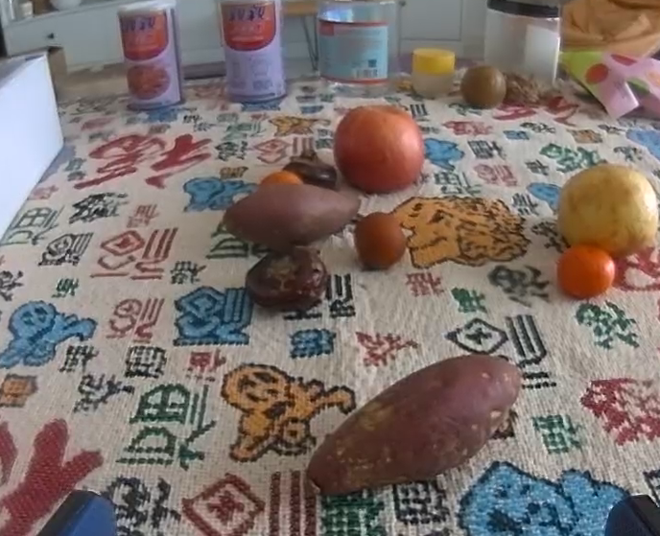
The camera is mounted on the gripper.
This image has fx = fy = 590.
### How far is the surface at 657,256 from me, looking through this camera (inches)? Use a full sentence.
The depth of the surface at 657,256 is 13.9 in.

### Tell me the distance between the camera and the surface at 453,29. Give it in inches. Use a full sentence.
Along the camera's viewing axis, the surface at 453,29 is 108.9 in out.

### Judging from the image, how far is the surface at 174,402 from the surface at 347,173 (inches)? Use a full sentence.
The surface at 347,173 lies at a distance from the surface at 174,402 of about 8.8 in.

### Of the surface at 201,483 and the surface at 552,189, which has the smaller depth? Use a full sentence.
Depth-wise, of the surface at 201,483 and the surface at 552,189, the nearer is the surface at 201,483.

### what depth is the surface at 260,352 at
Give it in inches. Use a full sentence.
The z-distance from the camera to the surface at 260,352 is 11.3 in.

### What's the depth to the surface at 347,173 (inches)? Use a full sentence.
The photo places the surface at 347,173 at a depth of 16.6 in.

